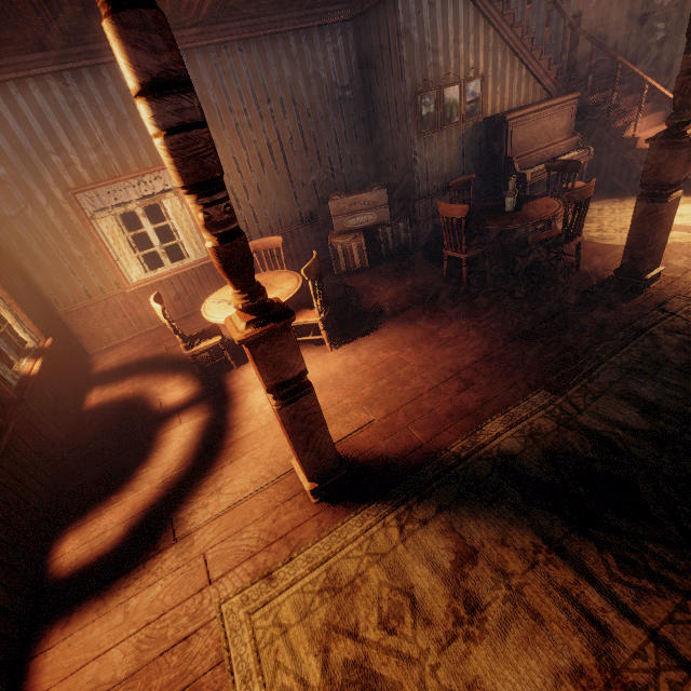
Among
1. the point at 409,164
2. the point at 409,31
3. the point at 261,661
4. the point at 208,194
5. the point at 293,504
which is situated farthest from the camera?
the point at 409,164

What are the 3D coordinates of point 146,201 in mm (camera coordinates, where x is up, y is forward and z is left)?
(2332, 5590, 3223)

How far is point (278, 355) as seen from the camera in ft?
6.98

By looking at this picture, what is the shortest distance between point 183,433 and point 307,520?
77.1 inches

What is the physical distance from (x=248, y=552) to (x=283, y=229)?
5.78m

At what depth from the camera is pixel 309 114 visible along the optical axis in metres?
6.26

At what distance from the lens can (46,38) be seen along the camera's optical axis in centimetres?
402

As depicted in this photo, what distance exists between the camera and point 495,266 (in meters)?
5.42

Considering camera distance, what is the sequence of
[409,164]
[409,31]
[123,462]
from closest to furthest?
[123,462] → [409,31] → [409,164]

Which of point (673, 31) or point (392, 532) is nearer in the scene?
point (392, 532)

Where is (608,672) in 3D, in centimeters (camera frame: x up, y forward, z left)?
(-162, 171, -130)

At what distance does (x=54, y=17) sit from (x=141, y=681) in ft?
19.4

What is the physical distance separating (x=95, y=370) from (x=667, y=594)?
22.8 ft

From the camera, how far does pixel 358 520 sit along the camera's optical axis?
8.58ft

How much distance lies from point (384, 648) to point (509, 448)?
5.44 feet

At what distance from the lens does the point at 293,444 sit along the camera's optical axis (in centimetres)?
250

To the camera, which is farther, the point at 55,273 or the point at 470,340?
the point at 55,273

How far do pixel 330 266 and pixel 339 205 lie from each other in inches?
48.2

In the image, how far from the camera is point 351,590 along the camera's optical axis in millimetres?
2250

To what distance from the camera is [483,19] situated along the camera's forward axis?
5.75 metres

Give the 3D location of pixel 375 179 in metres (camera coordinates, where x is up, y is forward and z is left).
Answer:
(3.54, 7.38, -0.63)

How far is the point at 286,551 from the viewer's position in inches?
101

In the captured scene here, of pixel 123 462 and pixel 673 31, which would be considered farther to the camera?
pixel 673 31
